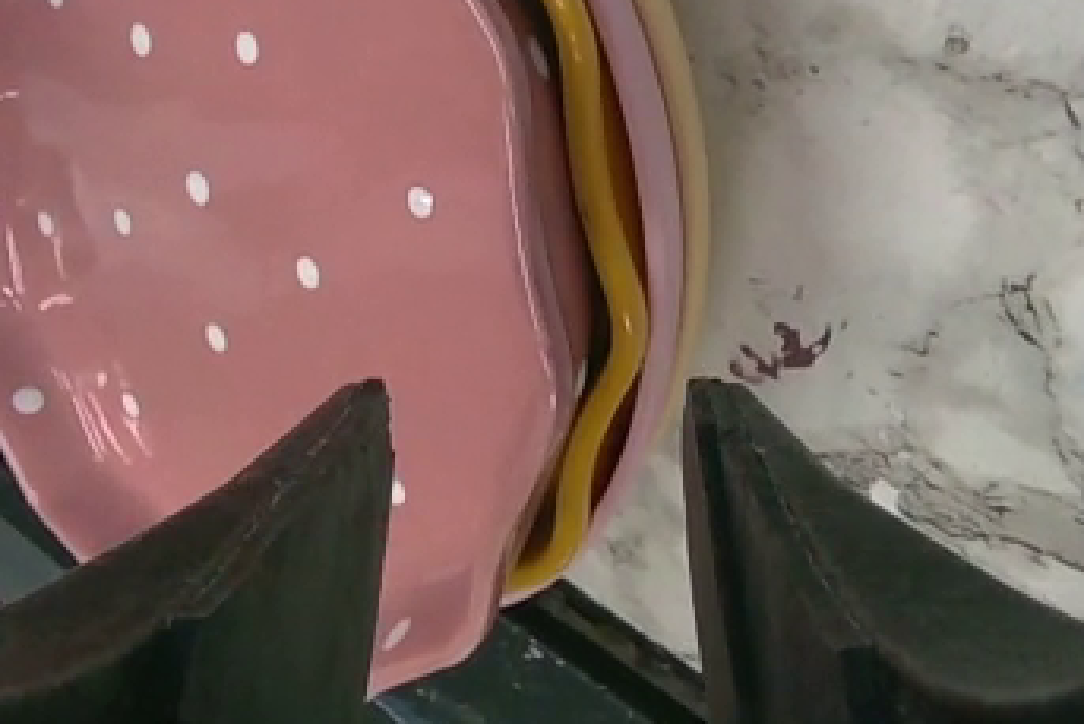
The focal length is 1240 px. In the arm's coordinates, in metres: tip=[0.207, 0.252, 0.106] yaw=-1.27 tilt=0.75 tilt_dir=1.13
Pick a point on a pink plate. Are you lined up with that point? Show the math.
Pink plate: at (225, 118)
Spot straight below the gripper: (855, 188)
Offset right in the image ~ -0.103 m
Offset up in the image ~ 0.011 m
Image right, in the arm's axes = (cos(yaw), sin(yaw)) = (cos(-1.27), sin(-1.27)) = (0.296, -0.955)
Image up, in the arm's axes = (-sin(yaw), cos(yaw)) = (0.955, 0.296)
Move = offset right * image right + offset up * image up = -0.103 * (0.296, -0.955) + 0.011 * (0.955, 0.296) = (-0.020, 0.102) m
Target = tip + move = (0.207, 0.252) + (-0.020, 0.102) = (0.187, 0.354) m
Length of the move = sqrt((-0.020)**2 + 0.102**2) = 0.104 m
Lined up (within 0.02 m)? 0.104 >= 0.02, so no
